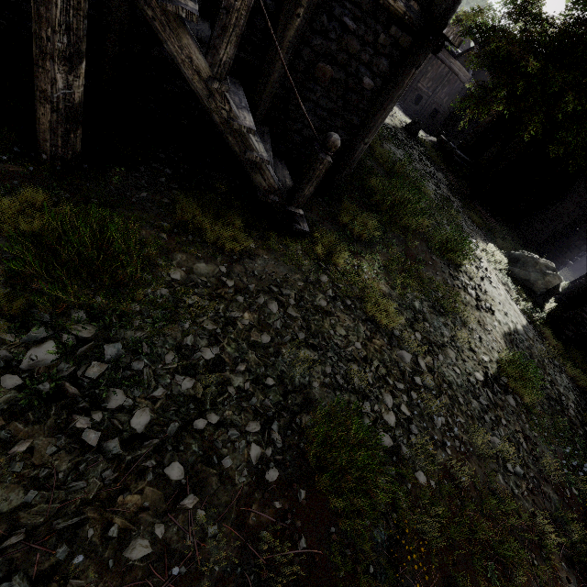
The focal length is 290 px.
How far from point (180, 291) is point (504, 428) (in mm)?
6010

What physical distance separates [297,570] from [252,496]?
0.66 m

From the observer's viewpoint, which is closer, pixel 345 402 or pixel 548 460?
pixel 345 402

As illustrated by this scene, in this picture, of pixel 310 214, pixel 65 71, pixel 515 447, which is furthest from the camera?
pixel 310 214

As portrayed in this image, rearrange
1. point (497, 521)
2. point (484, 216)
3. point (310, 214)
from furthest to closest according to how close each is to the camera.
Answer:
point (484, 216) > point (310, 214) > point (497, 521)

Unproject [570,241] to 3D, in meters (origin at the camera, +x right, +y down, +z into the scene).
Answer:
(17.99, -3.36, 19.03)

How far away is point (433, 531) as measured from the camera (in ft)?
10.9

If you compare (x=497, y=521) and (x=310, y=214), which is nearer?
(x=497, y=521)

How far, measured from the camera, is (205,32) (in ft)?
14.3

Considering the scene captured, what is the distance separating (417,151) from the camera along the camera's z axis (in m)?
16.1

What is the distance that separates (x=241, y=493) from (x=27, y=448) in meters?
1.69

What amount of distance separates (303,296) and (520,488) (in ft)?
14.6

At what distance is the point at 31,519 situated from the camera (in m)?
1.94

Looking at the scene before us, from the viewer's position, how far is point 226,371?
3.29 metres

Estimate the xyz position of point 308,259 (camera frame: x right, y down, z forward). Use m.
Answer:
(0.29, -0.65, 5.55)

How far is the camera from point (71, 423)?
7.63ft

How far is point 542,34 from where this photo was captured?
13023 millimetres

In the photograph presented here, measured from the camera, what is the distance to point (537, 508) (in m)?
4.38

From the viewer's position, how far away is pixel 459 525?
354 cm

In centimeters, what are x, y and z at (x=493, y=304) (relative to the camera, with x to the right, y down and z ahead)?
(553, 32, 810)

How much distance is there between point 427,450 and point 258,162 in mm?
4701

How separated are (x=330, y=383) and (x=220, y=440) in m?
1.65

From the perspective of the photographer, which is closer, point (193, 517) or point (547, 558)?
point (193, 517)
